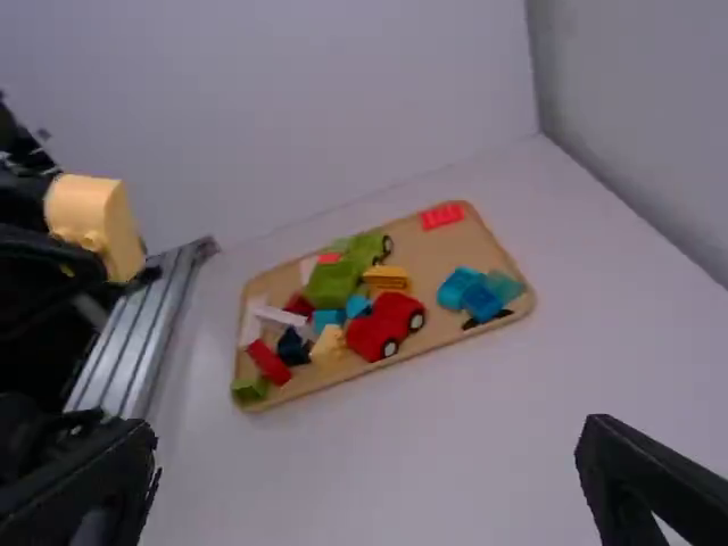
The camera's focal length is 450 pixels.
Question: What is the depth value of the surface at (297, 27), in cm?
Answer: Around 64.8 centimetres.

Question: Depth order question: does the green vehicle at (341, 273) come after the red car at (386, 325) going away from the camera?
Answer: yes

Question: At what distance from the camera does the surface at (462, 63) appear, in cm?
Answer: It's about 70.5 centimetres away.

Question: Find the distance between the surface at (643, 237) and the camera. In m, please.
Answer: Approximately 0.529 metres.

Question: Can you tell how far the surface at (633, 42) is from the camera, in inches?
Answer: 19.4 inches, roughly.

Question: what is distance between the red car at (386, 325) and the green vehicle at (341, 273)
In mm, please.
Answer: Approximately 121 millimetres.

